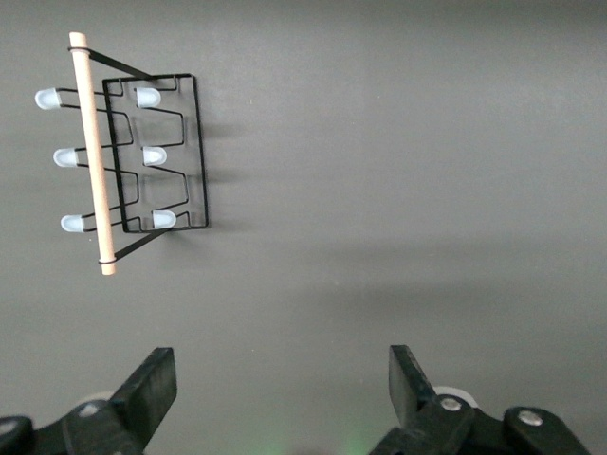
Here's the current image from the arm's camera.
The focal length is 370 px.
In the pointing direction, the distance still to close between the jaws and the wooden rod is 18 cm.
Relative to where the gripper currently aims, the wooden rod lies 19 cm left and 22 cm up.
